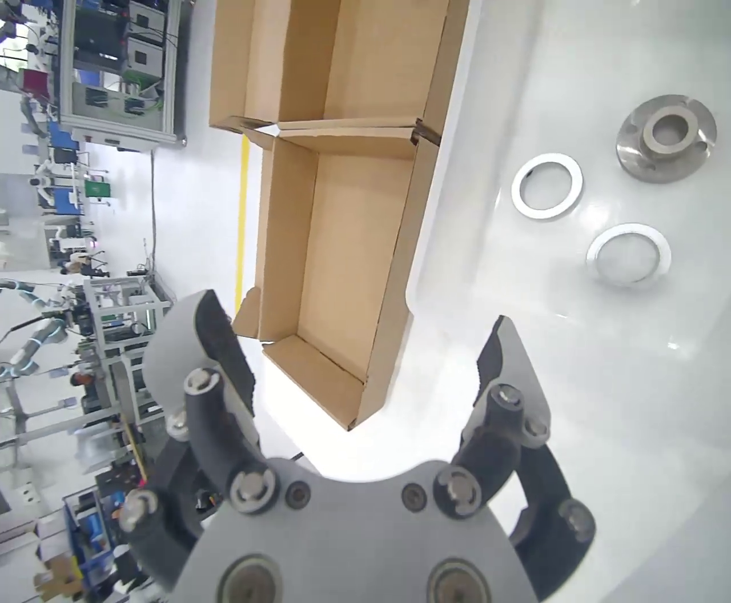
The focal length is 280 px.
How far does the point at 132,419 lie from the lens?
10.684ft

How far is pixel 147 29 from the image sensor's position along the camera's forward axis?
196.4cm

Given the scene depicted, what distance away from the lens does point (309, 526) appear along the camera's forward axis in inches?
2.11

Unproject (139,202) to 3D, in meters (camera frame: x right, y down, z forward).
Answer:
(-3.198, -1.510, 3.866)

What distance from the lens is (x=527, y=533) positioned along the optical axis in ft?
0.209

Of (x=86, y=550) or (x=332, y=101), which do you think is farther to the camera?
(x=86, y=550)

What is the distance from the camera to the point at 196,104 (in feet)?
7.389

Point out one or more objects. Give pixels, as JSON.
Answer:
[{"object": "rings", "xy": [546, 185]}]

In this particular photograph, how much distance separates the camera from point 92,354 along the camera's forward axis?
3.258m

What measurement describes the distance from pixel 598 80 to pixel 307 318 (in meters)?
0.428

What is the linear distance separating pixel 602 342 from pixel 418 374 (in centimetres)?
18.0

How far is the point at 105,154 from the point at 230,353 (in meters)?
6.546

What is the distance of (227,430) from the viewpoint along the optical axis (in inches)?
2.72

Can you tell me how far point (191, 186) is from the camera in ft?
8.356

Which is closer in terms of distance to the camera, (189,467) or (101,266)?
(189,467)

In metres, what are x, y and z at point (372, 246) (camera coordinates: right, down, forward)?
(0.020, -0.074, 0.345)

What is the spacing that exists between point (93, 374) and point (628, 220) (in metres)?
5.062

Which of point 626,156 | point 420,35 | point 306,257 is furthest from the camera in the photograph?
point 306,257
